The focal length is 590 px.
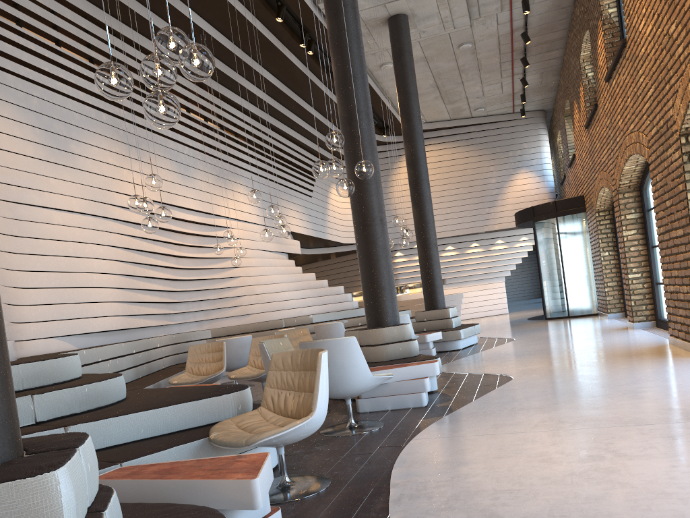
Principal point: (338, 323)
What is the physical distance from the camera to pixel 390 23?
10.7 meters

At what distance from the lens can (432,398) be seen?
225 inches

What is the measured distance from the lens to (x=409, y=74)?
1059cm

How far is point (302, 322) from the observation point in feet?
38.4

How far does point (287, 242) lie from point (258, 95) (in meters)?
3.19

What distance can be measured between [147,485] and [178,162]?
308 inches

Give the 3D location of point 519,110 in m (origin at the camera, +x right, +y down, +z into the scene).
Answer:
(5.51, -6.43, 18.01)

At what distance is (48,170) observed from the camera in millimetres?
6703

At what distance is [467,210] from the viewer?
18.4 metres

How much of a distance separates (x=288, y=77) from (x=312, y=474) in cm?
1045

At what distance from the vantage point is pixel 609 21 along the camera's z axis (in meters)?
8.98

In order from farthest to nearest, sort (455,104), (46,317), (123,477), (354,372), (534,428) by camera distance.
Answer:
1. (455,104)
2. (46,317)
3. (354,372)
4. (534,428)
5. (123,477)

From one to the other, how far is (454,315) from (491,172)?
9.24 metres

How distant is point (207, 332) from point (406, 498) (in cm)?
844

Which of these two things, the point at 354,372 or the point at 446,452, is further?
the point at 354,372

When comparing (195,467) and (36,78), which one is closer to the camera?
(195,467)

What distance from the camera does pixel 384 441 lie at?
167 inches

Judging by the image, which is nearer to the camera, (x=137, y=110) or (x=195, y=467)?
(x=195, y=467)

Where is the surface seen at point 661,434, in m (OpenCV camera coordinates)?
(1.88, 0.65, 3.45)

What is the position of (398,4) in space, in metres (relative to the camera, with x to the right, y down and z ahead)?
(1.04, -5.48, 10.22)

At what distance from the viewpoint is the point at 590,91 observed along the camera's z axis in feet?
38.4

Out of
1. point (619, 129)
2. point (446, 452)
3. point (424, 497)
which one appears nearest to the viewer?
point (424, 497)

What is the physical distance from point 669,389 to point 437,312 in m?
5.98
